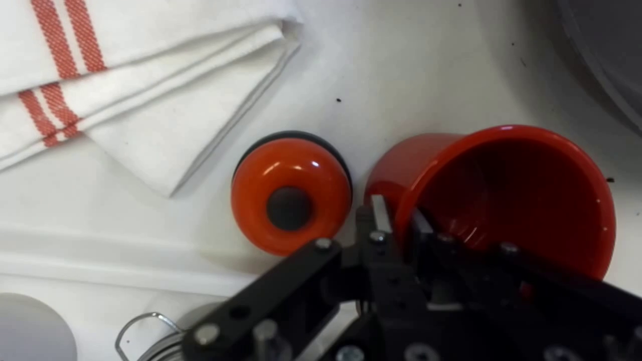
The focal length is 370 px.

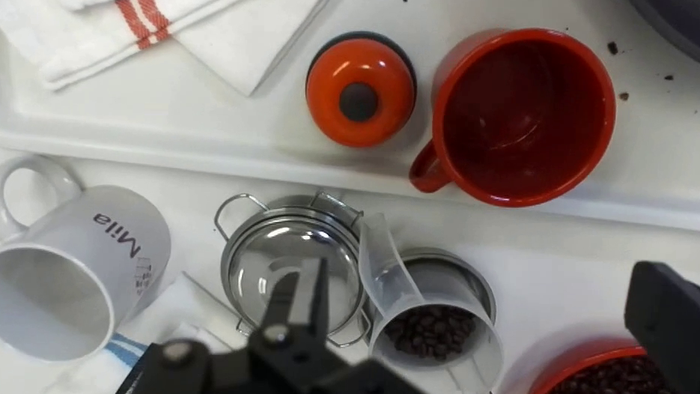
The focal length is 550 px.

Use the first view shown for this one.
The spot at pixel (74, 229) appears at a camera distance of 227 millimetres.
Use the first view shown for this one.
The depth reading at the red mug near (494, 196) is 216 millimetres.
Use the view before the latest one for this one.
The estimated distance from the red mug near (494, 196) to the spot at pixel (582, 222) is 63 millimetres.
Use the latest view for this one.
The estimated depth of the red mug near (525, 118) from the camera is 355 millimetres.
